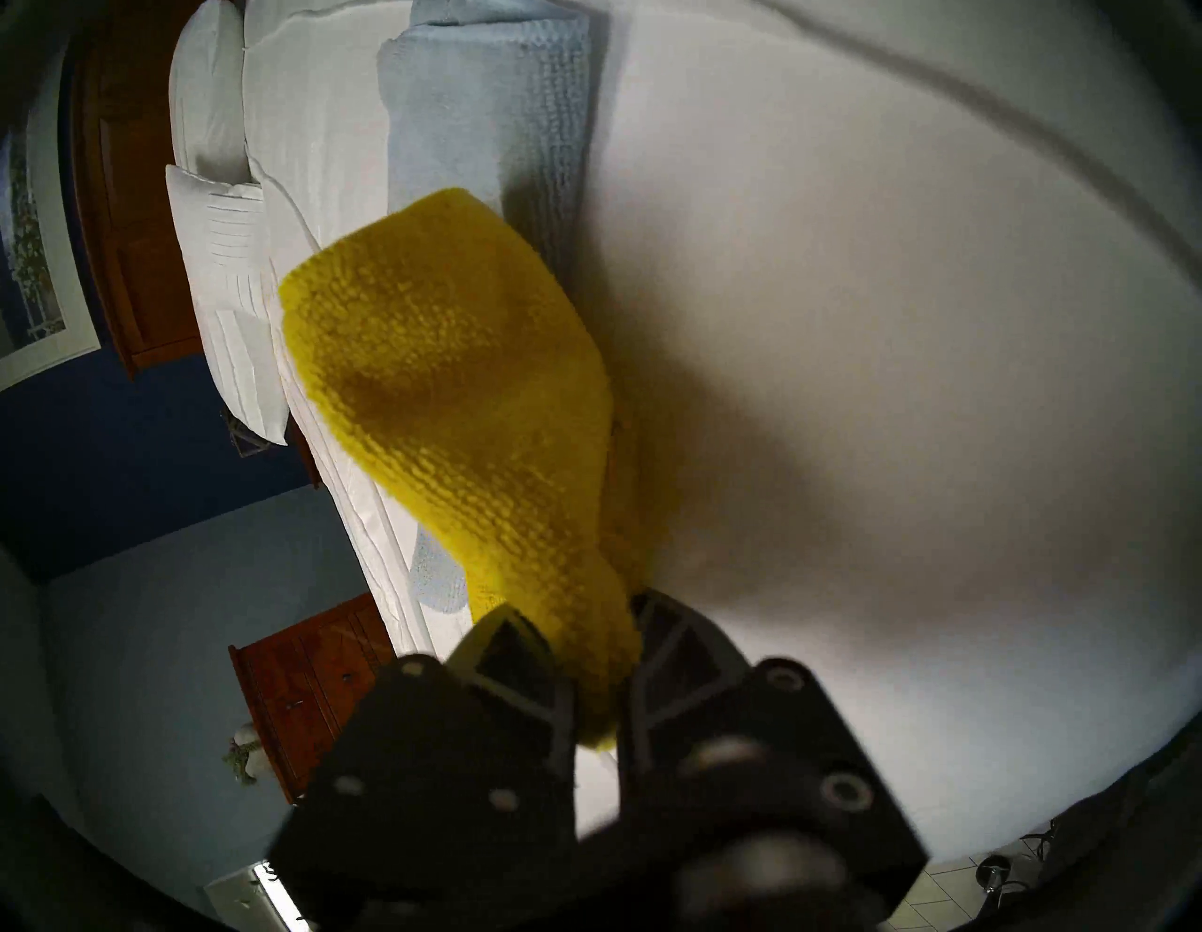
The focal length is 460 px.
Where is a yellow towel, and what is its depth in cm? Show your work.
Position in the image: (448, 364)
Edges: (356, 232), (633, 626)
Size in pixels = √((633 − 356)² + (626 − 232)²) = 482 px
Physical size ≈ 9.4 cm
Depth = focal length × physical size / size in pixels = 460 × 9.4 / 482 = 9.0 cm
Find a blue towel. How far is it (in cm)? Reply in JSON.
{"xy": [486, 79], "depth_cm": 10.1}
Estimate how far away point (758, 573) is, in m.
0.097
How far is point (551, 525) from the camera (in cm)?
8.5
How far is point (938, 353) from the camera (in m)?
0.060
